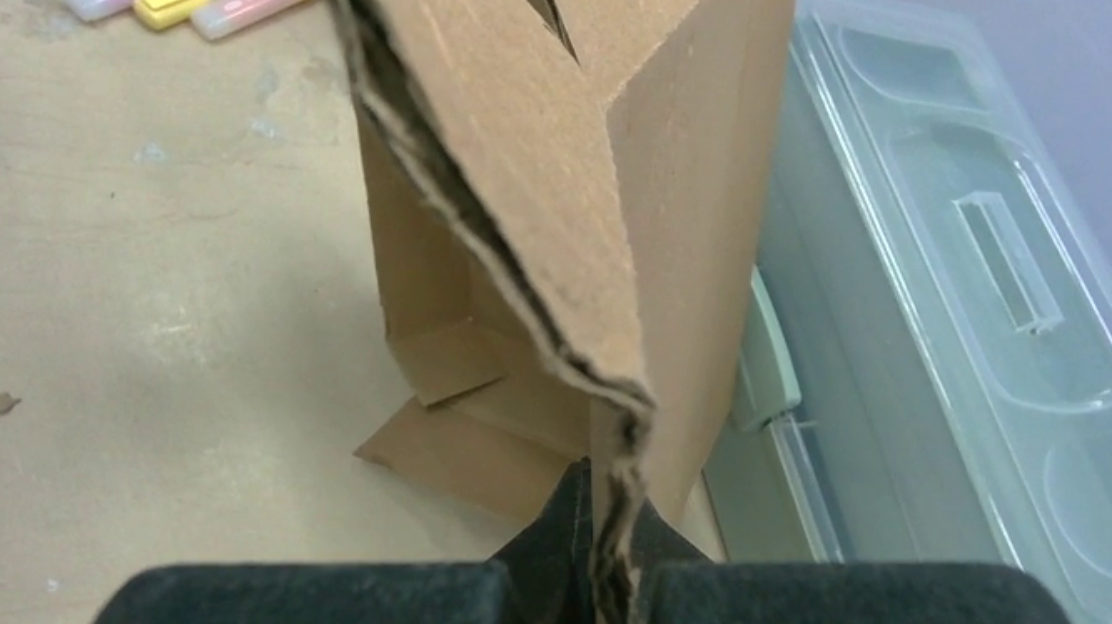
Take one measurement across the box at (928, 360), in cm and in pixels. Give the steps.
True size ≈ 26.6 cm
Opposite edges: (710, 481), (1104, 264)
Apparent size = sqrt((1104 - 710)^2 + (481 - 264)^2) = 450 px
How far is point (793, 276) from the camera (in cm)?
41.4
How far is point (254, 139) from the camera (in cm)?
47.8
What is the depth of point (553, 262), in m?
0.069
